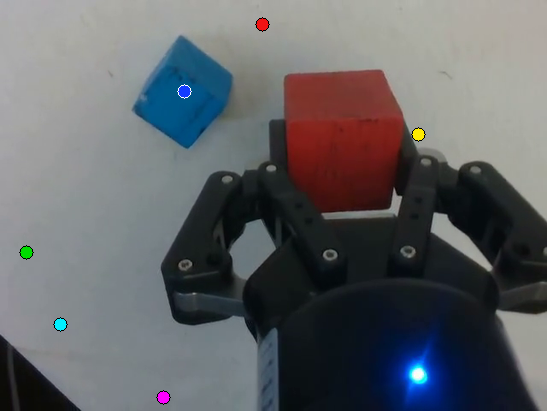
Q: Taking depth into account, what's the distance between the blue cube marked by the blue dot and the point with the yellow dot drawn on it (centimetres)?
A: Close to 20.0 centimeters.
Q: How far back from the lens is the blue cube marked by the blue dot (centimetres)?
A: The camera is 36.0 centimeters from the blue cube marked by the blue dot.
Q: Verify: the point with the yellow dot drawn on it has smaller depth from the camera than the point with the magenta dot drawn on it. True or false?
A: true
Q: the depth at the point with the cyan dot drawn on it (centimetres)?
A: Depth: 59.8 centimeters.
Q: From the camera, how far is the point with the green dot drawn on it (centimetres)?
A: About 52.7 centimeters.
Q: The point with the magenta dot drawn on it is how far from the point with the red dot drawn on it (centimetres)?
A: About 50.5 centimeters apart.
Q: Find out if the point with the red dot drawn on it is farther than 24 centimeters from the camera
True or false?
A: true
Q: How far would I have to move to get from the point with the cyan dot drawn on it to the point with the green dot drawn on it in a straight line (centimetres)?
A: 11.3 centimeters or so.
